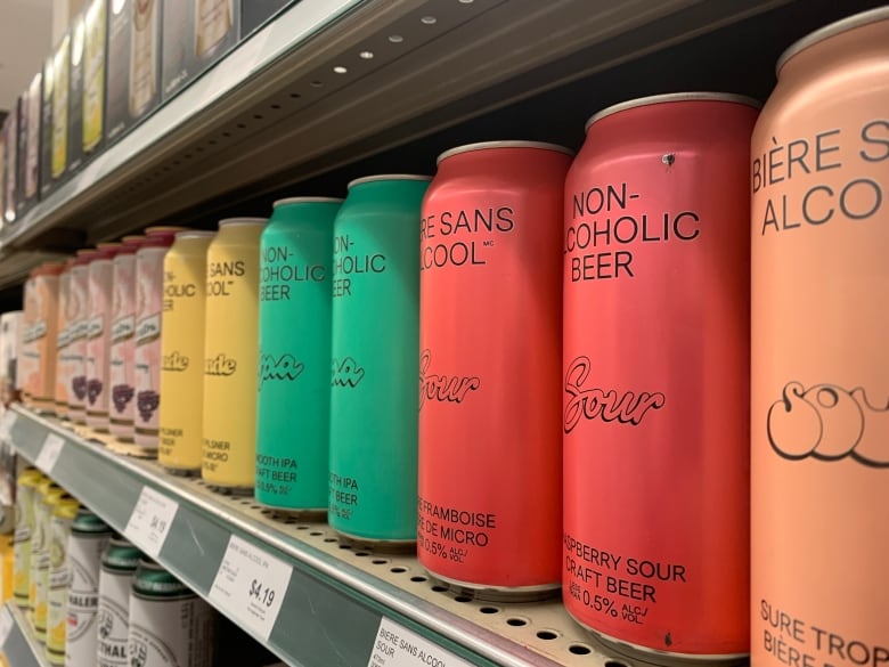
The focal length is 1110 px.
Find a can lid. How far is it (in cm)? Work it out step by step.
Position in the image: (673, 98)
Opposite edges: (590, 116), (757, 100)
Size in the image = sqrt((757 - 590)^2 + (116 - 100)^2) = 168 px
True size: about 5.3 cm
Depth = focal length * true size / size in the image = 1110 * 5.3 / 168 = 35.0 cm
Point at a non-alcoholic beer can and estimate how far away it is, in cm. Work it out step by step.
Position in the image: (658, 380)
Opposite edges: (658, 658), (662, 97)
Size in the image = sqrt((662 - 658)^2 + (658 - 97)^2) = 561 px
True size: about 17.6 cm
Depth = focal length * true size / size in the image = 1110 * 17.6 / 561 = 34.8 cm
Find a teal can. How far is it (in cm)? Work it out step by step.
Position in the image: (376, 360)
Opposite edges: (369, 542), (380, 176)
Size in the image = sqrt((380 - 369)^2 + (542 - 176)^2) = 366 px
True size: about 14.9 cm
Depth = focal length * true size / size in the image = 1110 * 14.9 / 366 = 45.2 cm
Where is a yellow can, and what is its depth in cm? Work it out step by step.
Position in the image: (233, 355)
Opposite edges: (228, 487), (235, 218)
Size in the image = sqrt((235 - 228)^2 + (487 - 218)^2) = 269 px
True size: about 13.6 cm
Depth = focal length * true size / size in the image = 1110 * 13.6 / 269 = 56.1 cm
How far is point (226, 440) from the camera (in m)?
0.553
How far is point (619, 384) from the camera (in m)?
0.352
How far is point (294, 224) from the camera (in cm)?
51.3
